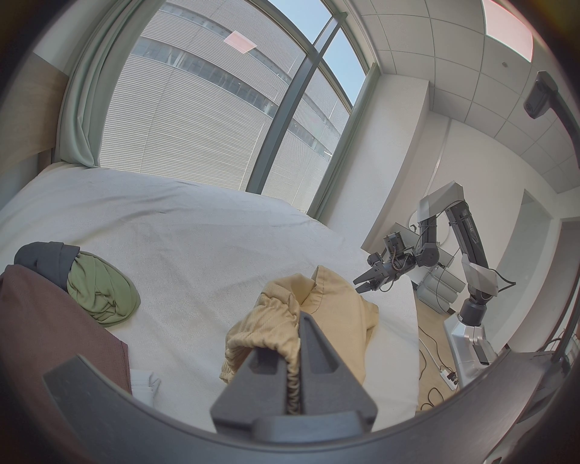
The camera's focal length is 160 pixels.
From the lens, point (266, 179) is about one thousand five hundred thirty-five millimetres away.
From the lens, point (353, 249) is about nine hundred ninety-six millimetres away.
From the lens, point (193, 258) is about three hundred thirty millimetres away.
From the lens, point (243, 177) is about one thousand four hundred thirty-nine millimetres away.
